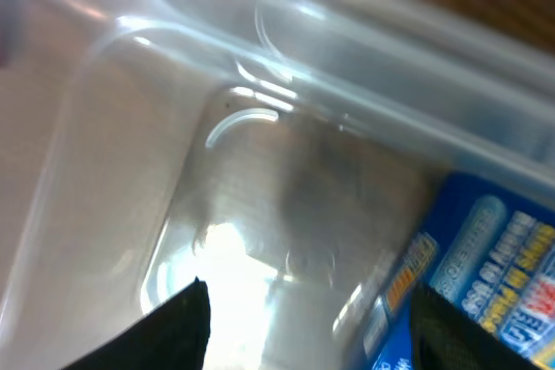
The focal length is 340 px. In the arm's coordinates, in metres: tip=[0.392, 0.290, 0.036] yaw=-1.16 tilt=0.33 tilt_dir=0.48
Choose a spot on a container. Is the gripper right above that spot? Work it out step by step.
Container: pixel (271, 120)
Going straight down, the gripper lands at: (311, 257)
Error right in the picture ≈ -0.016 m
Error up in the picture ≈ 0.056 m
Picture right, in the arm's axes = (cos(yaw), sin(yaw)) = (cos(-1.16), sin(-1.16)) = (0.399, -0.917)
Picture up, in the arm's axes = (-sin(yaw), cos(yaw)) = (0.917, 0.399)
Move = error right · picture right + error up · picture up = -0.016 · (0.399, -0.917) + 0.056 · (0.917, 0.399) = (0.045, 0.037) m
New position = tip + move = (0.392, 0.290) + (0.045, 0.037) = (0.437, 0.327) m
Length of the move = √(0.045² + 0.037²) = 0.058 m
Lined up (within 0.02 m)? 0.058 ≥ 0.02, so no
